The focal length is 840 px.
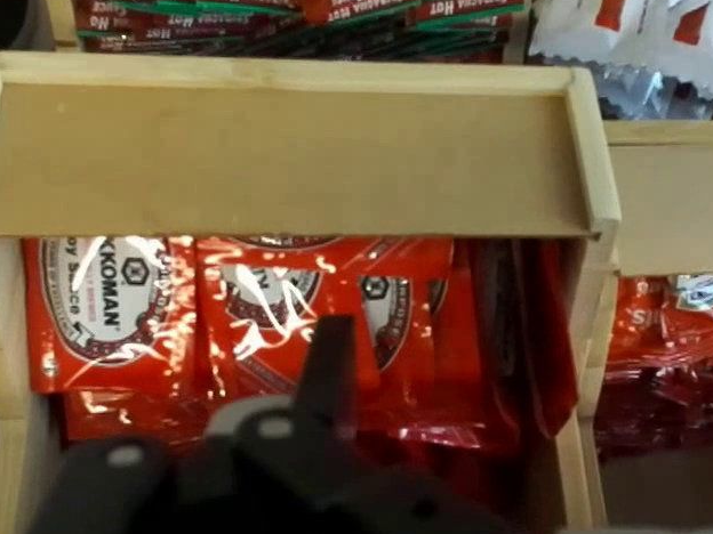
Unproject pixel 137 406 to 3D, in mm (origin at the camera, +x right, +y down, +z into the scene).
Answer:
(-62, 40, 245)

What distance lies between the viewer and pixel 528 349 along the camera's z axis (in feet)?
0.755

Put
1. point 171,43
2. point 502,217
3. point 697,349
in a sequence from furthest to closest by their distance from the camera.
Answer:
point 171,43 → point 697,349 → point 502,217

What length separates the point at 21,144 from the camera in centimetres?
21.4

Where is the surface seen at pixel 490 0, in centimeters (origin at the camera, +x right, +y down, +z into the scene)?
(4.6, -9.1, 28.2)

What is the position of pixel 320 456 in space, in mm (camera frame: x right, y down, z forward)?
(-4, 25, 109)

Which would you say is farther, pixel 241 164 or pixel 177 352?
pixel 177 352

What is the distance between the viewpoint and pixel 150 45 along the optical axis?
0.294m

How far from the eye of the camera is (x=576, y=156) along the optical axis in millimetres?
221

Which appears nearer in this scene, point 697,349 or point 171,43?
point 697,349

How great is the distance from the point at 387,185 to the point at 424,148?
0.049 ft

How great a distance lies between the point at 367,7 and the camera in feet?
0.894

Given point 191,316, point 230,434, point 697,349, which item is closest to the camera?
point 230,434

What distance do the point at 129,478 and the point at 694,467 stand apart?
0.316m

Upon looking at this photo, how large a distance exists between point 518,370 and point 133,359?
110 millimetres

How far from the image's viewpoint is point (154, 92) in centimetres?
22.2

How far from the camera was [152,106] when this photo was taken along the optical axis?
22.0cm

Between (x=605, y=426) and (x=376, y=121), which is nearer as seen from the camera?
(x=376, y=121)

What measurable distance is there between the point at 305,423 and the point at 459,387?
12.7 centimetres

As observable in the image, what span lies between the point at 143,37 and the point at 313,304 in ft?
0.401

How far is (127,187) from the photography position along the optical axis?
0.211 metres

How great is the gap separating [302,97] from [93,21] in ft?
0.349

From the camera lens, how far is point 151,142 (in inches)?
8.50
